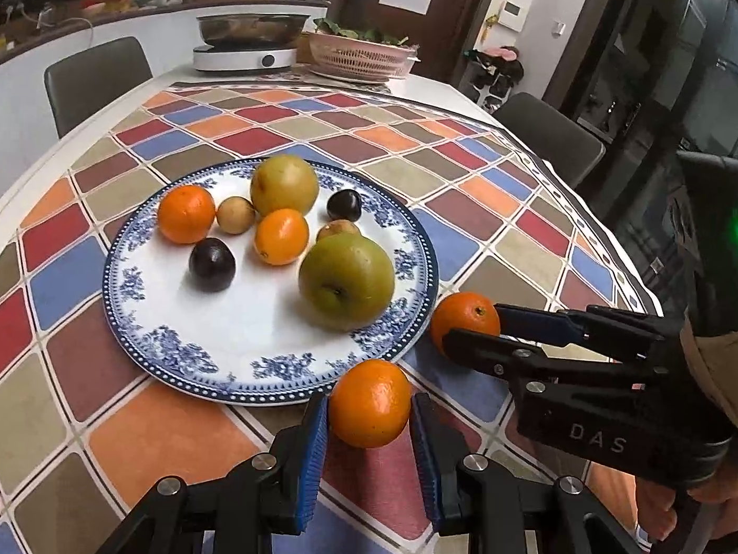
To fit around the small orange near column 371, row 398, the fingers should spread 0.030 m.
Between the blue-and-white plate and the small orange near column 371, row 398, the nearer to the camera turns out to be the small orange.
